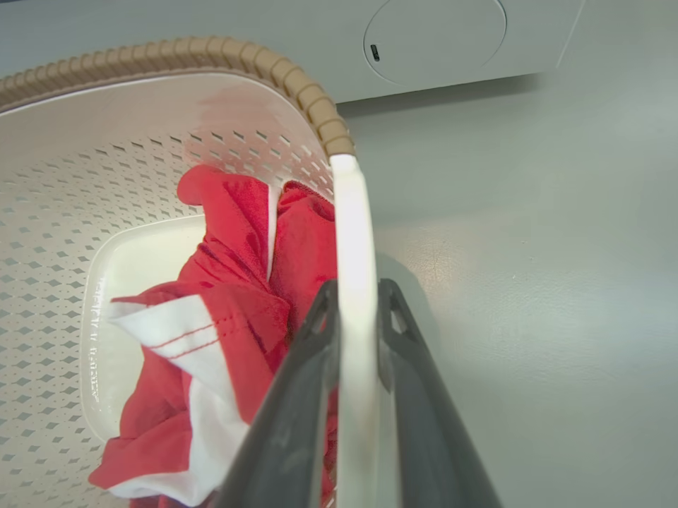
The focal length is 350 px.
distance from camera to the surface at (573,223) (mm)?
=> It's about 221 millimetres away.
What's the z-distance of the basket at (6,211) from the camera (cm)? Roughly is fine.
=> Approximately 23 centimetres.
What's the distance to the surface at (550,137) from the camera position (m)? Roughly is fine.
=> The depth is 0.24 metres.
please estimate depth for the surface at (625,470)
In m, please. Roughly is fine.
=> About 0.18 metres from the camera.
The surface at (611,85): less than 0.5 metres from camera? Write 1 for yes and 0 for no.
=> 1
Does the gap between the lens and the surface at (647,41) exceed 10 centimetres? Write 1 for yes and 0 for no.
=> 1
